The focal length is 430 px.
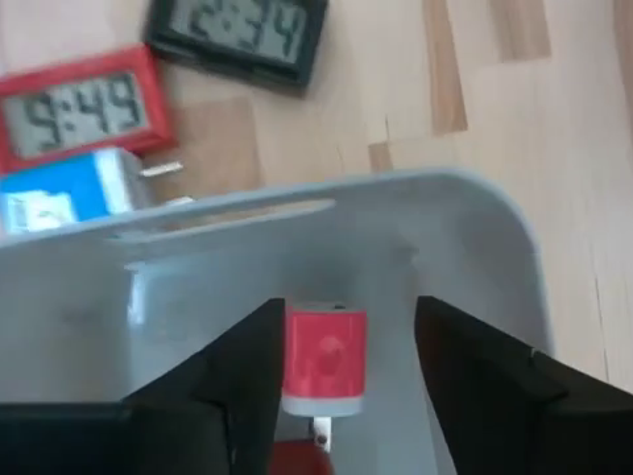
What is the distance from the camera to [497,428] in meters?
0.068

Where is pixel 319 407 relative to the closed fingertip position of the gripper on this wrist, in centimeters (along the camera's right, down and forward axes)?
(-0.9, 3.5, 3.0)

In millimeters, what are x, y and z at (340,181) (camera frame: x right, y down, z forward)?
(5, -12, 92)

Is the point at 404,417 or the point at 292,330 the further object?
the point at 404,417

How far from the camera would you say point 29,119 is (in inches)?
5.90

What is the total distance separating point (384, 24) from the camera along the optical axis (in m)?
0.178

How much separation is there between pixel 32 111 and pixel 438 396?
16.0 centimetres

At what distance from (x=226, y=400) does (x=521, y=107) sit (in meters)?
0.180

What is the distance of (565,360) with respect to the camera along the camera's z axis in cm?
18.7

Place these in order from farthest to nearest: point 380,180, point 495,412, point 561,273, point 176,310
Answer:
point 561,273
point 176,310
point 380,180
point 495,412

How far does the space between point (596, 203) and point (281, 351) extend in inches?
6.62

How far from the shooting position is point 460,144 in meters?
0.181

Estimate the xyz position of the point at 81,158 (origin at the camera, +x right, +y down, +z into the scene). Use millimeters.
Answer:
(-74, -25, 133)

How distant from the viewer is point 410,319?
175mm

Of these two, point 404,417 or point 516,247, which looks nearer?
point 516,247

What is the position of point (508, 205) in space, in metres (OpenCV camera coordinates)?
(0.043, -0.007, 0.095)

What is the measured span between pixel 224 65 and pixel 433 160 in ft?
0.300

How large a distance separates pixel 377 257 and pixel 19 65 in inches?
6.14

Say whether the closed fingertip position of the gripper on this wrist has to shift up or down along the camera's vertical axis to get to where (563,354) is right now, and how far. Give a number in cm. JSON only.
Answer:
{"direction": "down", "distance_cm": 3.1}

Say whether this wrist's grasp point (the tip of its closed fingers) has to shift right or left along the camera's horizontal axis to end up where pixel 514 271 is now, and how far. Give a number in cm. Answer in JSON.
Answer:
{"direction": "right", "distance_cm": 3.8}

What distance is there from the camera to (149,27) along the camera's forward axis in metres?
0.154

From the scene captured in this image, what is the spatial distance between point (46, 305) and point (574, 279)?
0.203m

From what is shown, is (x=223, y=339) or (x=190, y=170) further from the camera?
(x=190, y=170)

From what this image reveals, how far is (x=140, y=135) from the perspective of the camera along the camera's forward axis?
0.154 m

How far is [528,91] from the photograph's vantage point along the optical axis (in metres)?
0.186

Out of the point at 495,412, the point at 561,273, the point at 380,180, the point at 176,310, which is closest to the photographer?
the point at 495,412

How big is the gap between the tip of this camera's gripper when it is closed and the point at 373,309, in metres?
0.066
